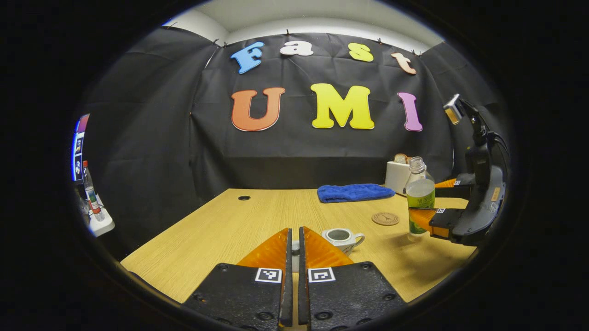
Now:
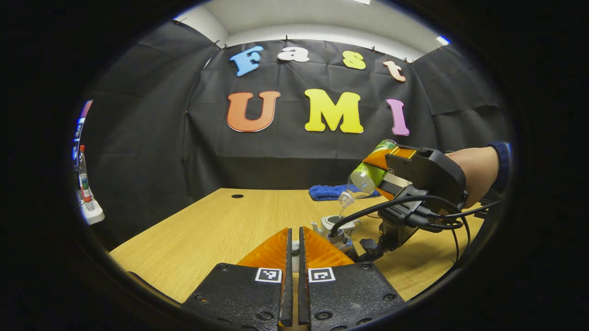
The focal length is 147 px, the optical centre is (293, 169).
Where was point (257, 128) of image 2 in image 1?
[263, 127]
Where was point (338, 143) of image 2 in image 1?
[348, 140]
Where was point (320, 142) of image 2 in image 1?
[329, 139]
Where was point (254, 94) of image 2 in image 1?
[258, 91]
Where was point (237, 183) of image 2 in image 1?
[245, 184]
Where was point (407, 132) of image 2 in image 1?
[420, 128]
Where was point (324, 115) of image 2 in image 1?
[332, 111]
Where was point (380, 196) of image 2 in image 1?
[389, 197]
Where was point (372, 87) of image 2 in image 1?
[382, 80]
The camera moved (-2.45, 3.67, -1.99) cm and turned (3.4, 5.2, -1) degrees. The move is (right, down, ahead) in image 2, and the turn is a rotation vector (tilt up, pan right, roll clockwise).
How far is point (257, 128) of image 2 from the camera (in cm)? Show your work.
In image 1: (263, 127)
Lens distortion: too large to triangulate
Depth ≈ 71.9 cm
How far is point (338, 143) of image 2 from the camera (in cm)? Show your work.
In image 1: (348, 140)
Lens distortion: small
Without the rotation = (348, 140) rotated by (-3.4, -5.2, 1) degrees = (333, 150)
Parallax in y = 150 − 143 = 7 px, too small to triangulate
Depth ≈ 73.1 cm
